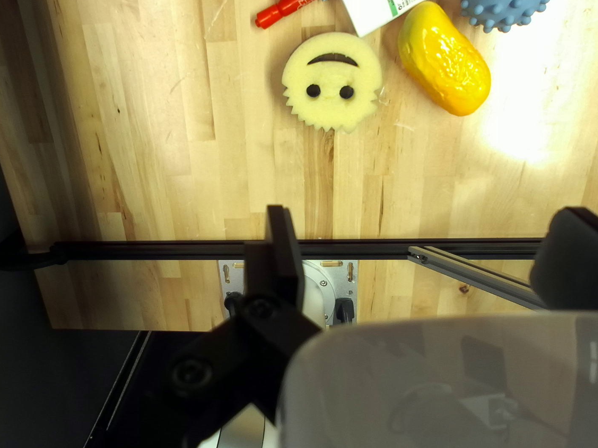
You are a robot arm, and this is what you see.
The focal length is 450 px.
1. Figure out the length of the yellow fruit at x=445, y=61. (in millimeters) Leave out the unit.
114
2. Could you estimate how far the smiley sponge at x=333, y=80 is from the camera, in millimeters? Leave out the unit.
470
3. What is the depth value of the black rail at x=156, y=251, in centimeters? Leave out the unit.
61.5
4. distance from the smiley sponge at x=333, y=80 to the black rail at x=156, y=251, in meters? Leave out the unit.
0.315
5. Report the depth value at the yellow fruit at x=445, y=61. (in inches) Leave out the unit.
17.2
